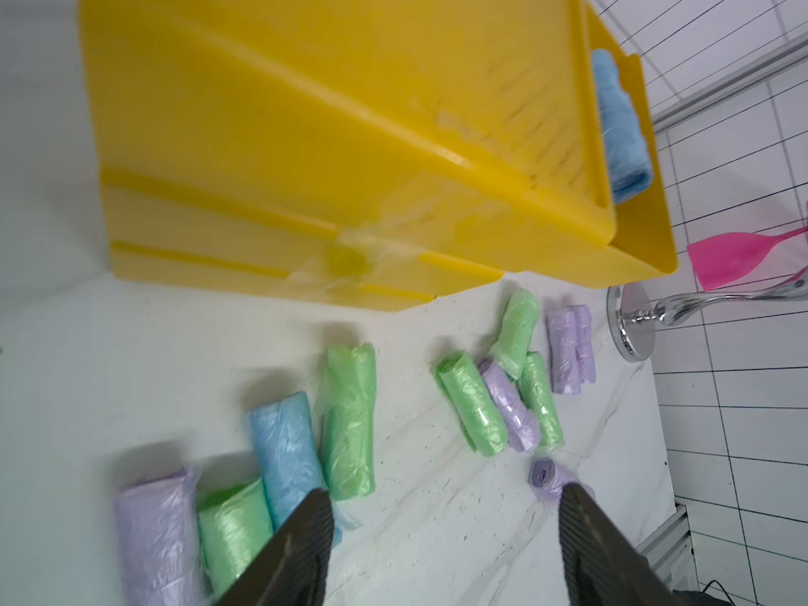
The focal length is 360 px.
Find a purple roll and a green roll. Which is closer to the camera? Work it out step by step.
Purple roll: pixel (522, 421), depth ~ 40.6 cm
Green roll: pixel (349, 376), depth ~ 28.2 cm
Depths: 28.2 < 40.6
Answer: green roll
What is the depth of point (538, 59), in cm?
17.0
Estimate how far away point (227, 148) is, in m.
0.103
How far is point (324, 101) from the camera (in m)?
0.090
